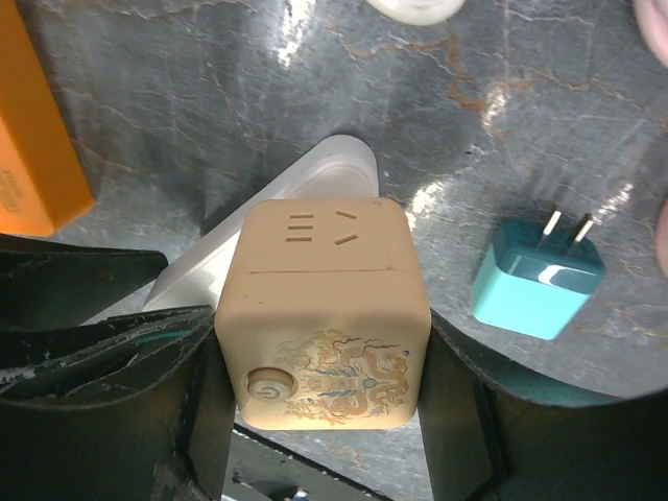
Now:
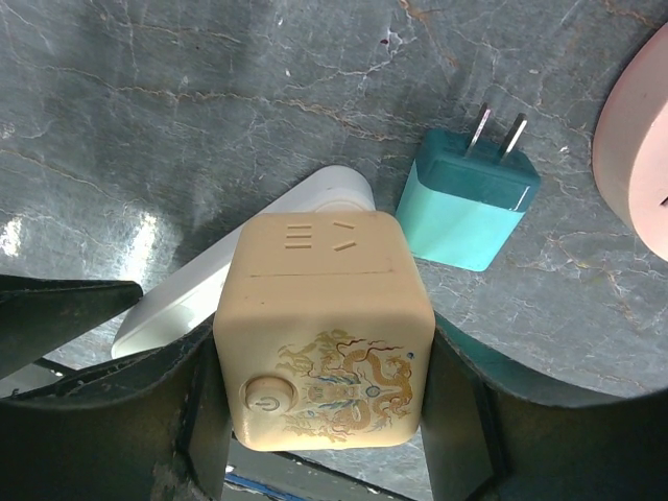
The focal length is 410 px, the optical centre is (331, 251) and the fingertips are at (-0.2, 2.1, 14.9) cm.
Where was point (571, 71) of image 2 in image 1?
[633, 176]
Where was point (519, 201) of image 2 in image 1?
[585, 285]
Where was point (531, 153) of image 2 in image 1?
[597, 239]
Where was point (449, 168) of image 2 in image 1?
[523, 258]
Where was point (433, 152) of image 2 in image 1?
[510, 244]
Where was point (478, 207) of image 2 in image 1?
[547, 287]
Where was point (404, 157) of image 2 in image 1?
[482, 238]
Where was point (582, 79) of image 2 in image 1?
[644, 182]
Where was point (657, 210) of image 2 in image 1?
out of view
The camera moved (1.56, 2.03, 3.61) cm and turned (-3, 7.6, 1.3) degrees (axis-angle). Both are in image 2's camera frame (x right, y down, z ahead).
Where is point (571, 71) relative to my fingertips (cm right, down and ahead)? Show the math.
Same point in image 1: (633, 176)
Lens distortion: small
With the camera's turn undone = (633, 176) rotated by (3, -7.6, -1.3) degrees = (557, 155)
Parallax in y = 155 - 71 = 84 px
Pixels from centre = 155 - 251 = -96 px
Depth = (focal length * move down - pixels from centre * move ahead) / parallax = (410 * 2.03 - (-96) * 3.61) / 84 = (832.3 - (-346.56)) / 84 = 1178.86 / 84 = 14.0 cm
Right of the camera = (x - centre x) * depth / focal length = (571 - 331) * 14.0 / 410 = 8.2 cm
Down from the camera = (y - centre y) * depth / focal length = (71 - 251) * 14.0 / 410 = -6.1 cm
Offset = (right, down, depth) - fingertips = (8.2, -6.1, 14.0) - (-0.2, 2.1, 14.9) = (8.4, -8.2, -0.9) cm
Between the fingers? no
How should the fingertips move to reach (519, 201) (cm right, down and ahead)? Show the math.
Same point in image 1: (585, 285)
Lens distortion: small
With the camera's turn undone = (585, 285) rotated by (3, -7.6, -1.3) degrees = (515, 257)
Parallax in y = 257 - 201 = 56 px
Pixels from centre = 257 - 251 = 6 px
Depth = (focal length * move down - pixels from centre * move ahead) / parallax = (410 * 2.03 - 6 * 3.61) / 56 = (832.3 - 21.66) / 56 = 810.64 / 56 = 14.5 cm
Right of the camera = (x - centre x) * depth / focal length = (519 - 331) * 14.5 / 410 = 6.6 cm
Down from the camera = (y - centre y) * depth / focal length = (201 - 251) * 14.5 / 410 = -1.8 cm
Offset = (right, down, depth) - fingertips = (6.6, -1.8, 14.5) - (-0.2, 2.1, 14.9) = (6.8, -3.9, -0.4) cm
Between the fingers? no
